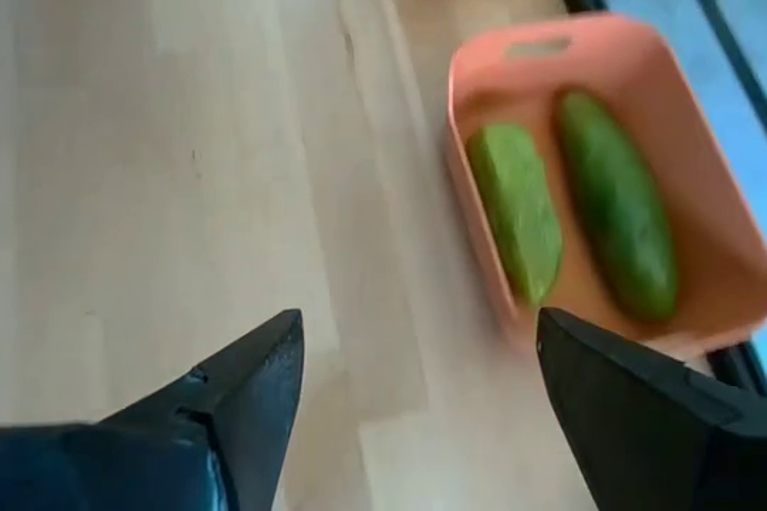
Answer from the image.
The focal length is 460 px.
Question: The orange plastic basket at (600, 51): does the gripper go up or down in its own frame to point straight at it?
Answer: Up

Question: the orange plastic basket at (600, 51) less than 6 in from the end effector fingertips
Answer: No

